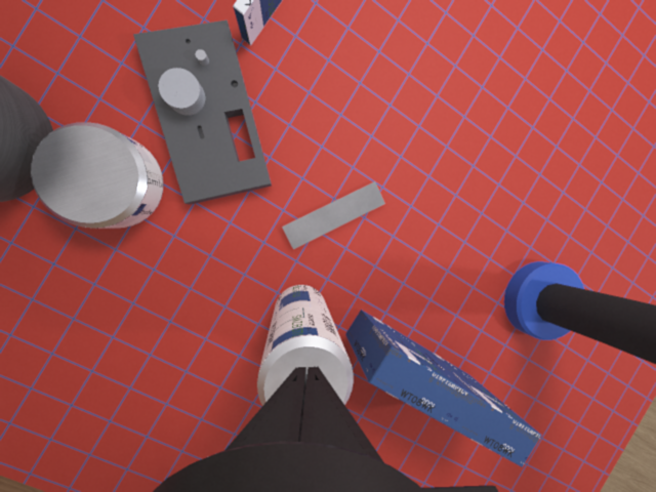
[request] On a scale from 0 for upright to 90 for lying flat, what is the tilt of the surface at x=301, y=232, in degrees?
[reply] 90 degrees
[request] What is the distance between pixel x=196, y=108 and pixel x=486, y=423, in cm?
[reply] 36 centimetres
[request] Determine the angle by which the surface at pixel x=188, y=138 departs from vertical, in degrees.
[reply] 90 degrees
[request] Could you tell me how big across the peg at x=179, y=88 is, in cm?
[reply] 3 centimetres
